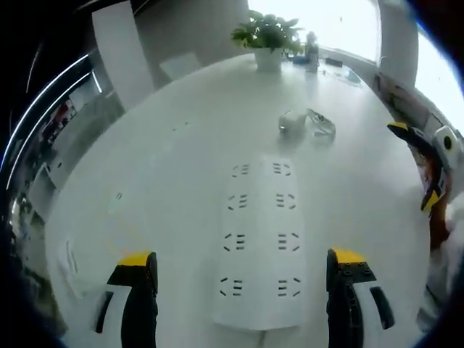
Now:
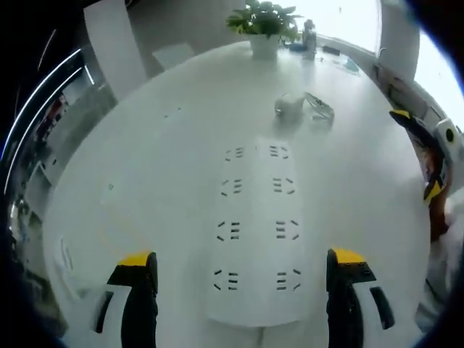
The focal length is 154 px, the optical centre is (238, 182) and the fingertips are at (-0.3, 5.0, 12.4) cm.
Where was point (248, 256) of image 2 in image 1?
[252, 265]
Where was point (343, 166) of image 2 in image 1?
[342, 180]
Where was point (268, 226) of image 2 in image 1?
[271, 238]
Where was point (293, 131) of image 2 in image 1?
[296, 146]
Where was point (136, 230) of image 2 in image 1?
[142, 237]
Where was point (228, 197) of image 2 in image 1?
[234, 211]
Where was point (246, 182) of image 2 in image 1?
[251, 197]
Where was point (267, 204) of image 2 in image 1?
[271, 218]
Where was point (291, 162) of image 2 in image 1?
[293, 178]
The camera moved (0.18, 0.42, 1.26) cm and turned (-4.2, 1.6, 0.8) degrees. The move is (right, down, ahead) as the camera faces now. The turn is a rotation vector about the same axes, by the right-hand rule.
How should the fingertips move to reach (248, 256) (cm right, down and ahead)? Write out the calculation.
Match in image 1: (252, 265)
Lens distortion: too large to triangulate
Depth ≈ 11.9 cm
Right of the camera ≈ 0.9 cm
Down from the camera ≈ 6.2 cm
From the fingertips = (right, down, depth) − fingertips = (0.9, 6.2, 11.9) − (-0.3, 5.0, 12.4) = (1.2, 1.2, -0.5) cm
Between the fingers? maybe
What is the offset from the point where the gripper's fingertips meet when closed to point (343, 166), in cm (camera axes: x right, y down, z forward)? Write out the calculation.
Match in image 1: (342, 180)
Lens distortion: too large to triangulate
Depth ≈ 18.5 cm
Right of the camera ≈ 15.3 cm
Down from the camera ≈ -2.4 cm
From the fingertips = (right, down, depth) − fingertips = (15.3, -2.4, 18.5) − (-0.3, 5.0, 12.4) = (15.6, -7.4, 6.1) cm
Between the fingers? no
